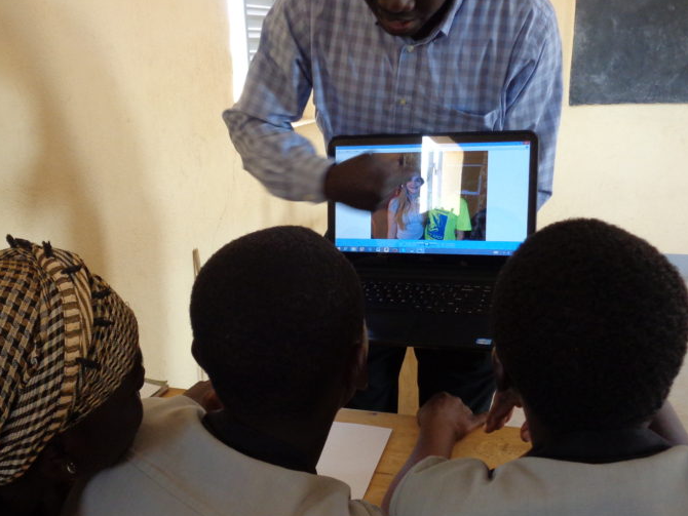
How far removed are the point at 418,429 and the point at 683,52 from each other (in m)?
3.24

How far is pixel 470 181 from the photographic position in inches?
57.1

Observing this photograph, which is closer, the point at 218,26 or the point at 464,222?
the point at 464,222

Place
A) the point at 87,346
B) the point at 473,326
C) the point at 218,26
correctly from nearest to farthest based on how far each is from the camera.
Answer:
the point at 87,346, the point at 473,326, the point at 218,26

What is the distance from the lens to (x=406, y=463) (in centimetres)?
102

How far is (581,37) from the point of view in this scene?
3740 mm

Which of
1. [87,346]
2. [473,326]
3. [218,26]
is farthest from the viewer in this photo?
[218,26]

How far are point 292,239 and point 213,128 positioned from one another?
1584 millimetres

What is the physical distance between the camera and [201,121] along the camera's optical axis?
2.17 m

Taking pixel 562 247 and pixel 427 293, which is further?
pixel 427 293

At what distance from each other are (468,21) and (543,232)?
2.42ft

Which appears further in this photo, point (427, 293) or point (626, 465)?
point (427, 293)

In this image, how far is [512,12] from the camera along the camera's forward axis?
1381 millimetres

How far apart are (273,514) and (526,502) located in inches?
9.2

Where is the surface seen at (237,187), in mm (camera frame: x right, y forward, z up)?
(-384, 2495, 253)

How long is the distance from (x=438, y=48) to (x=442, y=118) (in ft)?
0.46

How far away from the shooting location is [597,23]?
146 inches

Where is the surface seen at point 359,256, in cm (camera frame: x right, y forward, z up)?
(3, 154, 0)

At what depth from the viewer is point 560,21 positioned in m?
3.79

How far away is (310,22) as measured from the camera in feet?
4.78

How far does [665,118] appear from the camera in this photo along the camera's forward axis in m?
3.80

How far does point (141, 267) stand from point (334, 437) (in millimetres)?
1002

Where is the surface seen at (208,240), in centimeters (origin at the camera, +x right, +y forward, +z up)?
(-45, 230, 6)
